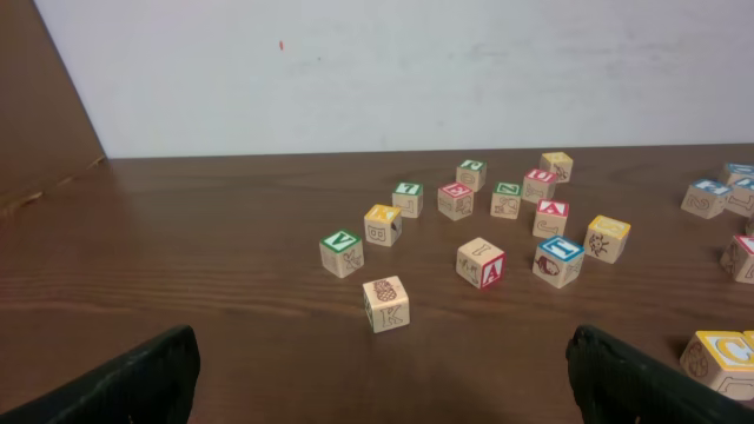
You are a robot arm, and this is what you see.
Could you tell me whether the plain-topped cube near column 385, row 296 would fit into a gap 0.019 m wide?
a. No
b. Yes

a.

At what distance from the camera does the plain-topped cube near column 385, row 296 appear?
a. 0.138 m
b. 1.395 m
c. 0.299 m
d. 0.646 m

c.

